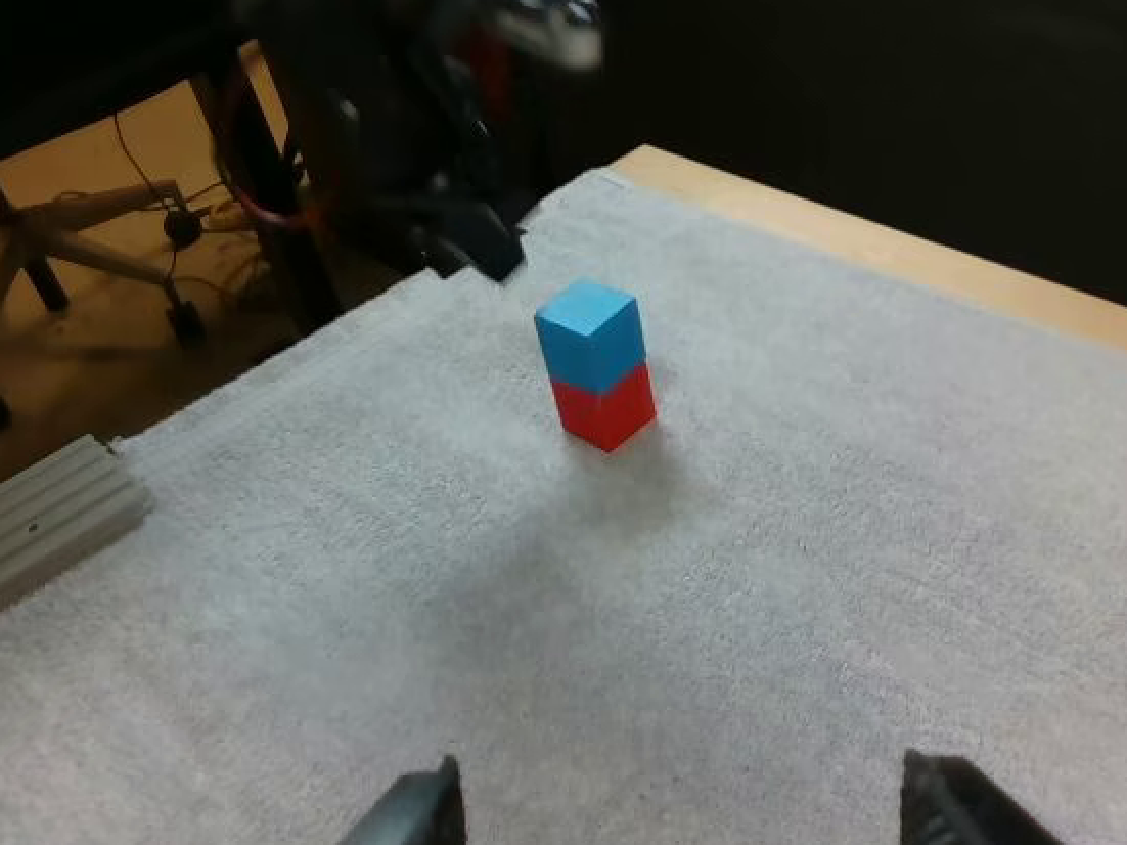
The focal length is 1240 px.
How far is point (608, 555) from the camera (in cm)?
61.4
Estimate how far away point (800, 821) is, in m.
0.485
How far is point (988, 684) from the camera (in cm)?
52.0
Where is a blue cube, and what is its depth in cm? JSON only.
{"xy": [590, 326], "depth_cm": 62.7}
